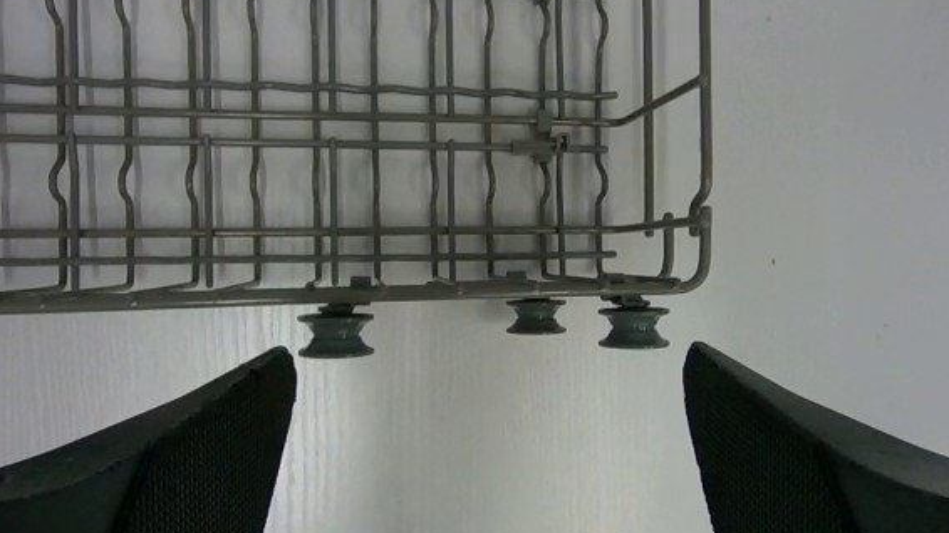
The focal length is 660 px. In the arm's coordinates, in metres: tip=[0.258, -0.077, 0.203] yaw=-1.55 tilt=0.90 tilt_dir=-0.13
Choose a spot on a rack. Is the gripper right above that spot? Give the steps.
Rack: at (140, 166)
Going straight down, the gripper lands at: (422, 318)
Error right in the image: about -0.133 m
Error up in the image: about 0.074 m
Image right, in the arm's axes = (cos(yaw), sin(yaw)) = (cos(-1.55), sin(-1.55)) = (0.021, -1.000)
Image up, in the arm's axes = (-sin(yaw), cos(yaw)) = (1.000, 0.021)
Move = error right * image right + error up * image up = -0.133 * (0.021, -1.000) + 0.074 * (1.000, 0.021) = (0.071, 0.135) m
Goal = tip + move = (0.258, -0.077) + (0.071, 0.135) = (0.329, 0.058) m
Length of the move = sqrt(0.071^2 + 0.135^2) = 0.153 m
Lined up (within 0.02 m)? 0.153 >= 0.02, so no
